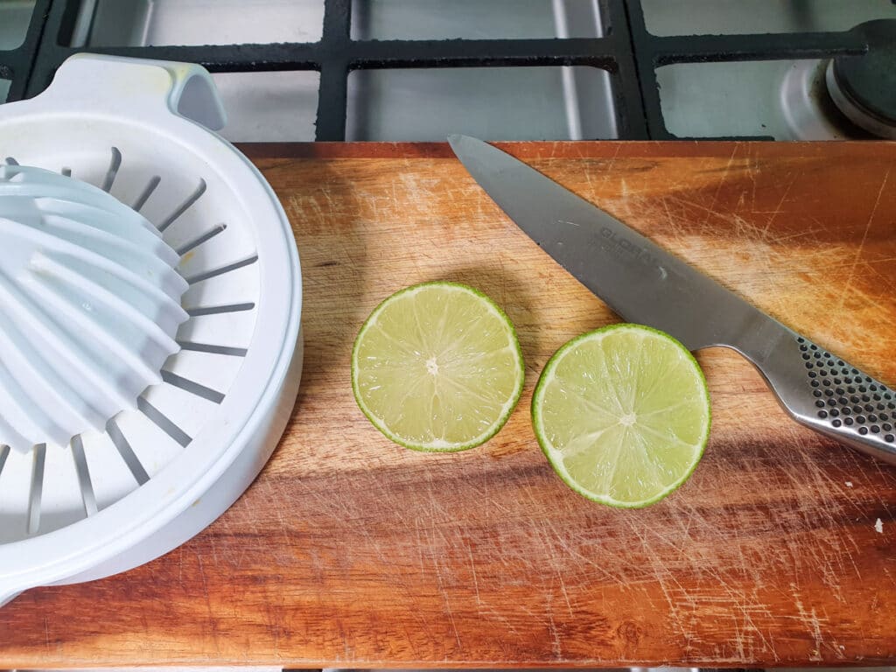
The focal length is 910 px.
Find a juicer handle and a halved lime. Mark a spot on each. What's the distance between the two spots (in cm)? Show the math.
Juicer handle: pixel (136, 87), depth ≈ 25.6 cm
Halved lime: pixel (622, 414), depth ≈ 25.4 cm
Difference across the image ≈ 16.3 cm
Depth difference = 25.6 - 25.4 = 0.2 cm
Straight-line distance = √(difference across the image² + depth difference²) = √(16.3² + 0.2²) = 16.3 cm
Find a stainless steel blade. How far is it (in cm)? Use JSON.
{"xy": [612, 256], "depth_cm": 28.0}
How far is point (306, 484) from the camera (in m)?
0.260
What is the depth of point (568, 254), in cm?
28.2
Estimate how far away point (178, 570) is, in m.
0.253
